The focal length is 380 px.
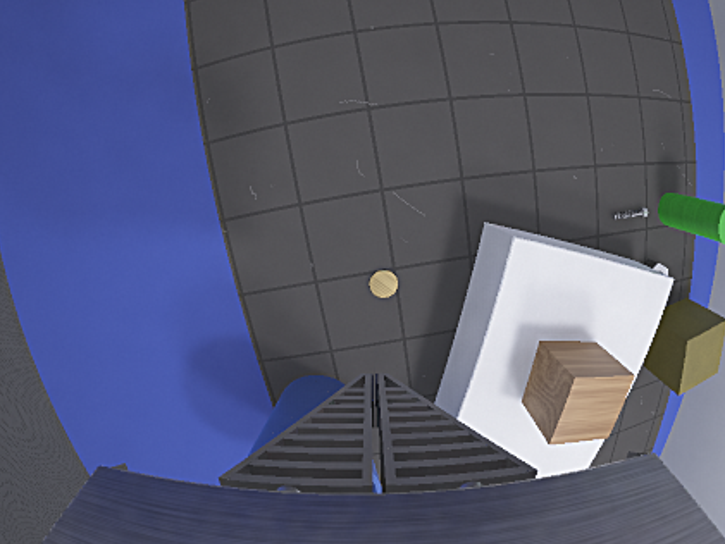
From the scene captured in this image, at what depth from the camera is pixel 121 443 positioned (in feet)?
0.957

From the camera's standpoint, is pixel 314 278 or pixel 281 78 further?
pixel 314 278

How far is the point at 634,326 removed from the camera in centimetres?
21.5

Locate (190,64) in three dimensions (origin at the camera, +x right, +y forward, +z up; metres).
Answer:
(-0.112, 0.208, 0.136)

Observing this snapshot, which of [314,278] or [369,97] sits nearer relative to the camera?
[369,97]

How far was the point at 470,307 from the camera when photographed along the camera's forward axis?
24.4cm

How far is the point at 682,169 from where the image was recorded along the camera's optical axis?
23.3 cm

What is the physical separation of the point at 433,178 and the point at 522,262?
0.255ft

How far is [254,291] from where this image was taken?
0.829 ft

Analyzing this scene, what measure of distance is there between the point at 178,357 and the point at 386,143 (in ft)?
0.706

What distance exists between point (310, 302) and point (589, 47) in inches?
10.69

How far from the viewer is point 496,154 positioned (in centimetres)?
23.1

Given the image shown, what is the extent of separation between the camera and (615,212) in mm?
243

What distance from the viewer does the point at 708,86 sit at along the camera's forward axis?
212 mm

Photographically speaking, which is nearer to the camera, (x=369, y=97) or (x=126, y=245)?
(x=369, y=97)

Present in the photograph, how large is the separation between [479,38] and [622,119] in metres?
0.123

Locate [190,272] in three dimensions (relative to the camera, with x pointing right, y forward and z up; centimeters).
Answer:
(-11.9, 24.8, 0.0)
